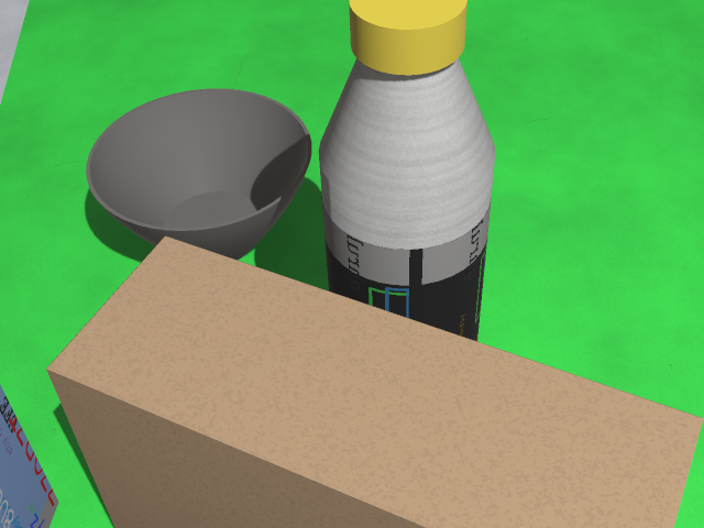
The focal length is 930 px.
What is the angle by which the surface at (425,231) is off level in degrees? 90°
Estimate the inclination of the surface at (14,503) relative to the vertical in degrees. 0°
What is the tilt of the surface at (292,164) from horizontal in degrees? 61°
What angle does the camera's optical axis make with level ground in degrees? 45°
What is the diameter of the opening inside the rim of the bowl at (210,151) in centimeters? 8.8 centimeters
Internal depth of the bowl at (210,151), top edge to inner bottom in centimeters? 3.9 centimeters
